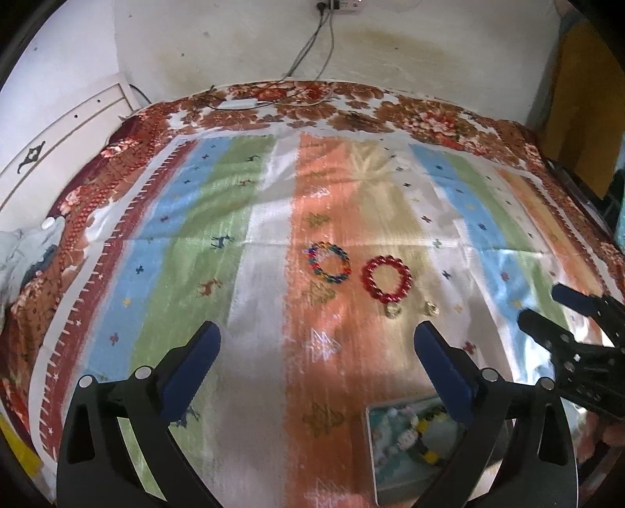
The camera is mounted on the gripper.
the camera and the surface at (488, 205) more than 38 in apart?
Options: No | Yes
No
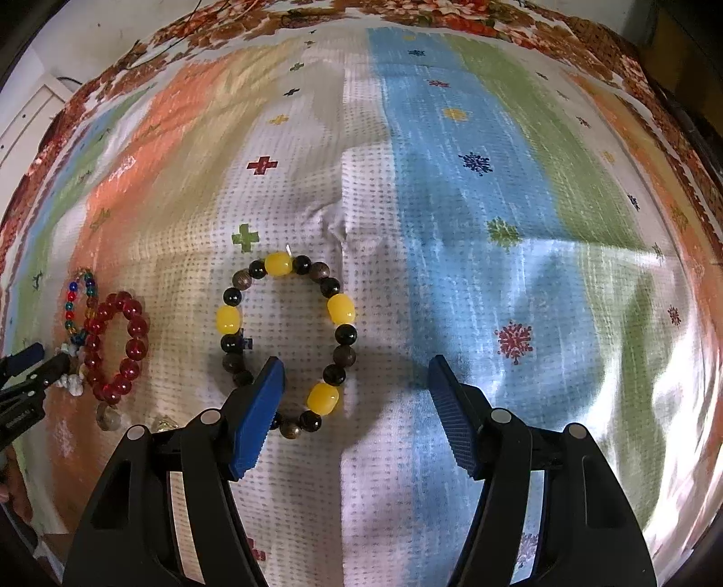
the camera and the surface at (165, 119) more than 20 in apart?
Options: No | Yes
No
